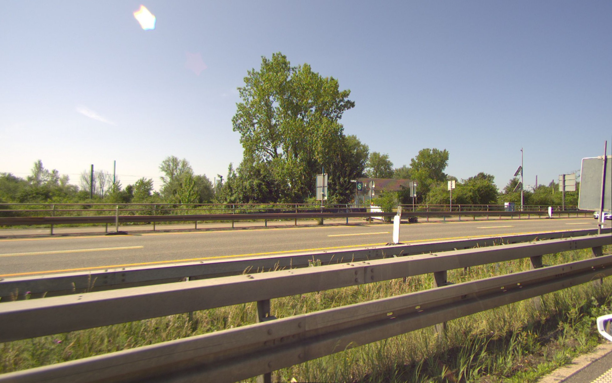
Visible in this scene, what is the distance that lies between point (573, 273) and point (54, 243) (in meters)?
14.1

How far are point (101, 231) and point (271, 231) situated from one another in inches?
296

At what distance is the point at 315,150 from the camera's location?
27.0 meters

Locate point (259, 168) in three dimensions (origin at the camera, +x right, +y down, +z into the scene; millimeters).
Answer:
(-4268, -2094, 27373)

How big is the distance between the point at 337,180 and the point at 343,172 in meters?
0.95

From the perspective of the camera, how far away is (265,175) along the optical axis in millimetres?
27104

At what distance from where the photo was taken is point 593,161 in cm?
996

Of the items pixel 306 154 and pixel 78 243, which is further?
pixel 306 154

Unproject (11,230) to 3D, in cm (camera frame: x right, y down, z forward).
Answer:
(-1271, 153, 1345)

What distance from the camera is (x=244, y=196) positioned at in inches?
1077

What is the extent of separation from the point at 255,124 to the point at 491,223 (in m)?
30.8

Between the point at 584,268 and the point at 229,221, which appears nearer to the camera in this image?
the point at 584,268

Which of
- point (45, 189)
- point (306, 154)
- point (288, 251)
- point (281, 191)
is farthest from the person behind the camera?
point (45, 189)

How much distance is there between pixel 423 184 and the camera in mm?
36525

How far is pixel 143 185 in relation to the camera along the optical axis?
183 ft

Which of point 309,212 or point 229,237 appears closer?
point 229,237

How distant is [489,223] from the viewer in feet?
72.8

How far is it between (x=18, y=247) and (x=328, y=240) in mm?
10511

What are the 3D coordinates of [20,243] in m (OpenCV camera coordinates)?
(-9.73, 1.62, 10.61)

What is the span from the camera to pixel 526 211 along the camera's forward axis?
38.7m

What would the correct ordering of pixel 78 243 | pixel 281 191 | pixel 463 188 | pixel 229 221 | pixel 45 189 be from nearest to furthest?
pixel 78 243, pixel 229 221, pixel 281 191, pixel 463 188, pixel 45 189

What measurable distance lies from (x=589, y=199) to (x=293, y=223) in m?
13.7

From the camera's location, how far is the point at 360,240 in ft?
43.0
